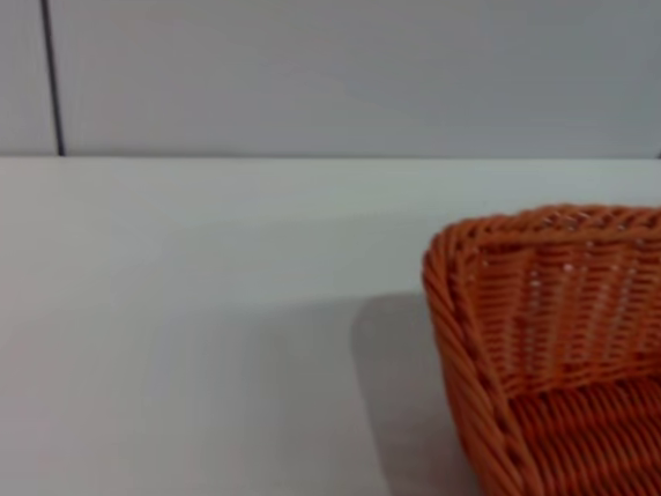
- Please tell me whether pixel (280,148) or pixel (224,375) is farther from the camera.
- pixel (280,148)
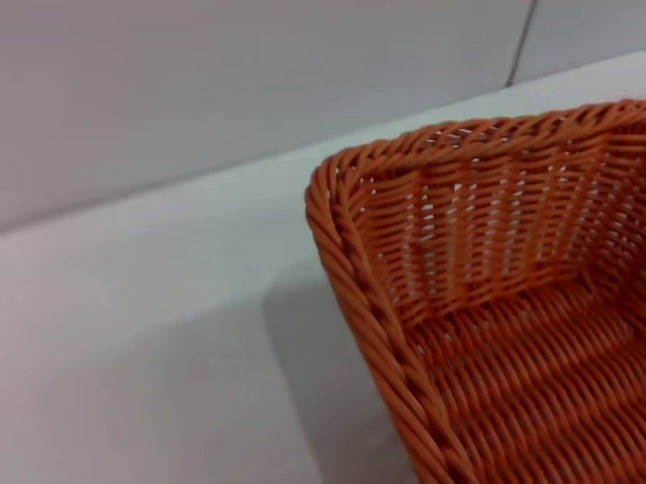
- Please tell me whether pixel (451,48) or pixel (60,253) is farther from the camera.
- pixel (451,48)
